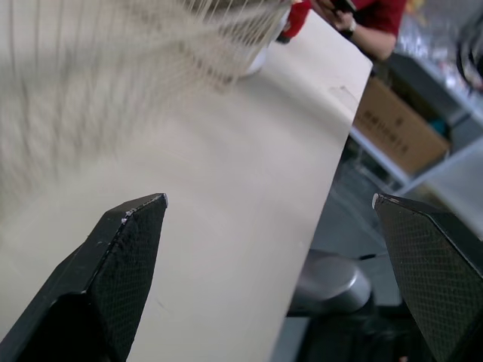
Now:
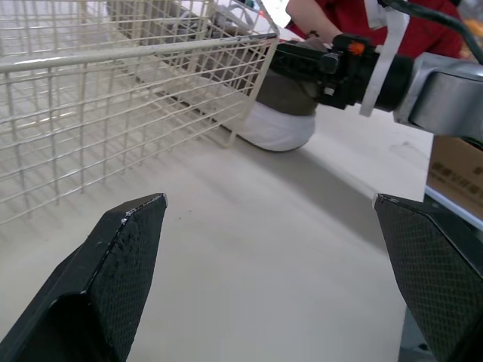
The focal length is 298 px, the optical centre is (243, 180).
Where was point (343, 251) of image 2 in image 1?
[283, 164]
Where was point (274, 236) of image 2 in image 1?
[232, 148]
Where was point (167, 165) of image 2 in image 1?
[144, 80]
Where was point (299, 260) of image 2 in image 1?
[251, 167]
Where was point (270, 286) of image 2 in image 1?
[229, 183]
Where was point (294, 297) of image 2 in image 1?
[246, 191]
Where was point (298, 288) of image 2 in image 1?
[249, 186]
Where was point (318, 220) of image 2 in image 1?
[266, 140]
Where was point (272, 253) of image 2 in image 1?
[230, 159]
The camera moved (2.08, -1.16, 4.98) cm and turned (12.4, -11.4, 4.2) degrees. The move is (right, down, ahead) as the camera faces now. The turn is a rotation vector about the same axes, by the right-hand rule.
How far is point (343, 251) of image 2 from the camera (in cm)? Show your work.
Match in image 1: (283, 164)
Lens distortion: small
With the camera's turn undone = (283, 164) rotated by (-12.4, 11.4, -4.2) degrees = (348, 225)
Parallax in y = 225 - 251 = -26 px
Pixels from centre = 225 - 180 = 45 px
Depth = (focal length × move down - pixels from centre × move ahead) / parallax = (298 × (-1.16) - 45 × 4.98) / (-26) = (-345.68 - 224.1) / (-26) = -569.78 / (-26) = 21.9 cm
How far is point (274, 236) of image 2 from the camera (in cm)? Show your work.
Match in image 1: (232, 148)
Lens distortion: small
With the camera's turn undone = (232, 148) rotated by (-12.4, 11.4, -4.2) degrees = (292, 212)
Parallax in y = 212 - 236 = -24 px
Pixels from centre = 212 - 180 = 32 px
Depth = (focal length × move down - pixels from centre × move ahead) / parallax = (298 × (-1.16) - 32 × 4.98) / (-24) = (-345.68 - 159.36) / (-24) = -505.04 / (-24) = 21.0 cm
